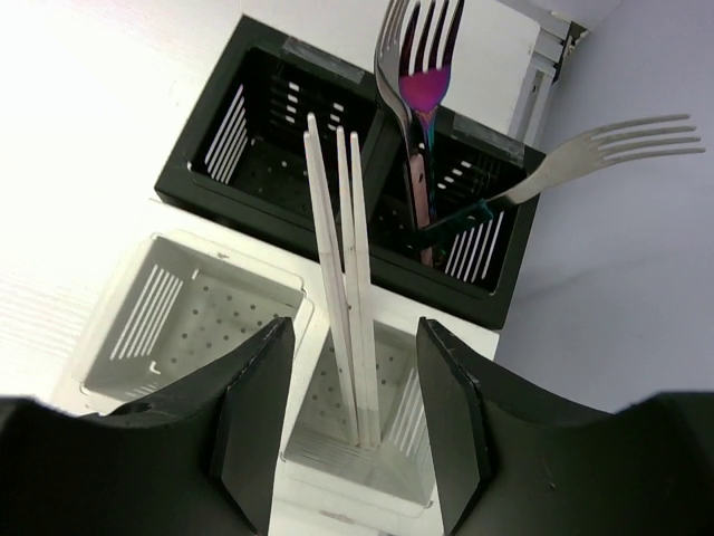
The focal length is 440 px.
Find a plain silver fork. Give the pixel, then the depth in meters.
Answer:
[602, 144], 0.208 meters

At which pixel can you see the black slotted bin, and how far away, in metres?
(201,194), 0.209 metres

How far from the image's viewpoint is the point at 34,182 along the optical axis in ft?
1.035

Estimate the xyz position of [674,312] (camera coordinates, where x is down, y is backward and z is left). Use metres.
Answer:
(0.025, -0.235, -0.174)

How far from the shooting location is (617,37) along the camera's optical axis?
15.56 inches

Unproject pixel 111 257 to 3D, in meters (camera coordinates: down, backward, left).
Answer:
(-0.006, -0.318, 0.176)

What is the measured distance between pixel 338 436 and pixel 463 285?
148mm

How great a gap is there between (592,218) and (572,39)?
24.1 centimetres

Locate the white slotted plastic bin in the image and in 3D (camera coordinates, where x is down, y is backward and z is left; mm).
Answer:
(167, 325), at (38, -283, 120)

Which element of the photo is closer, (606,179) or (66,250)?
(66,250)

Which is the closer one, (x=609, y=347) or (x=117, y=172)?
(x=609, y=347)

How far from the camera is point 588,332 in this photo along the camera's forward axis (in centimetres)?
29.0

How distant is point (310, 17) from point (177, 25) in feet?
0.364

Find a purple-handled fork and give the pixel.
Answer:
[418, 78]

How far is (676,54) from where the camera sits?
0.313 m

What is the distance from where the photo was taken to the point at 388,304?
22.0 centimetres

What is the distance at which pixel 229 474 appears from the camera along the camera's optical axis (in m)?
0.077

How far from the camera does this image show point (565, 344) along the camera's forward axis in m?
0.305

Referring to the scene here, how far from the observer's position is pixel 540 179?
0.761 ft

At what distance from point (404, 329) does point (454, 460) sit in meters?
0.130

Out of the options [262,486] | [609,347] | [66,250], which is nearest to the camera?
[262,486]
